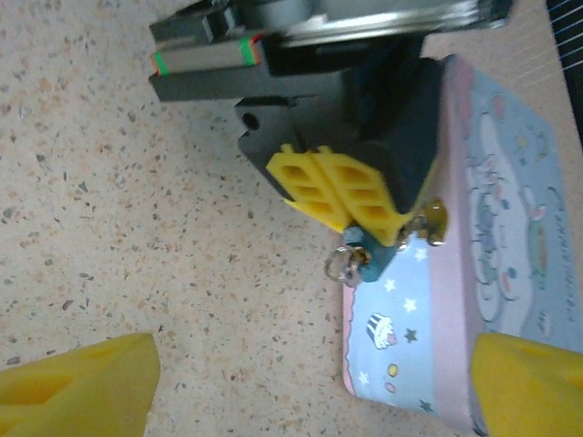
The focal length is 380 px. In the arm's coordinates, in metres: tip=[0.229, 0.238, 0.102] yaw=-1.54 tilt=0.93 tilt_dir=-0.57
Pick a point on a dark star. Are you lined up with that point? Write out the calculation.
Dark star: at (411, 333)
Spot straight below the gripper: (186, 336)
Gap right in the picture ≈ 0.087 m
Gap up in the picture ≈ -0.001 m
Picture right, in the arm's axes = (cos(yaw), sin(yaw)) = (cos(-1.54), sin(-1.54)) = (0.031, -1.000)
Picture up, in the arm's axes = (-sin(yaw), cos(yaw)) = (1.000, 0.031)
Move = gap right * picture right + gap up * picture up = 0.087 * (0.031, -1.000) + (-0.001) * (1.000, 0.031) = (0.002, -0.087) m
Target = tip + move = (0.229, 0.238) + (0.002, -0.087) = (0.231, 0.151) m
Length of the move = sqrt(0.002^2 + (-0.087)^2) = 0.087 m
Lined up (within 0.02 m)? 0.087 >= 0.02, so no
